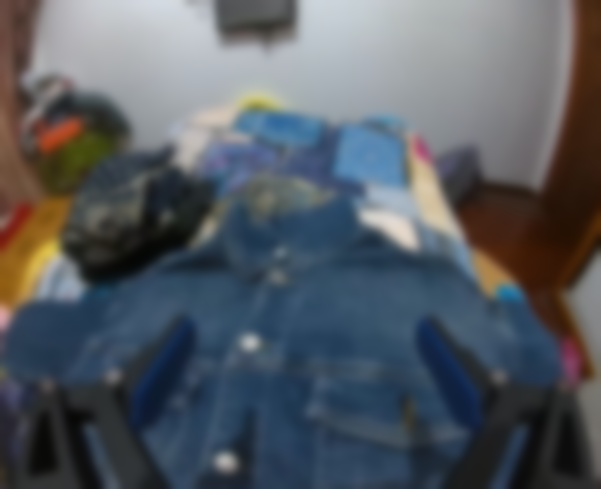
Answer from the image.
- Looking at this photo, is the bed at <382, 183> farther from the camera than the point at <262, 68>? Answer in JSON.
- {"result": false}
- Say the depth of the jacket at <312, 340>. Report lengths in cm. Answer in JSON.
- {"result_cm": 20.1}
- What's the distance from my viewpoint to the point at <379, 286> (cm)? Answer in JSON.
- {"result_cm": 26.0}
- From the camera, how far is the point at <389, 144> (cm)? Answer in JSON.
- {"result_cm": 67.6}
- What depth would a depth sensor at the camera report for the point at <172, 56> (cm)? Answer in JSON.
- {"result_cm": 108.3}
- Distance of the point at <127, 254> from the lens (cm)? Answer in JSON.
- {"result_cm": 33.5}
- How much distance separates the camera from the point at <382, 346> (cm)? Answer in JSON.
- {"result_cm": 19.3}
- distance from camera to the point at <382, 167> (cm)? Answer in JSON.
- {"result_cm": 64.5}
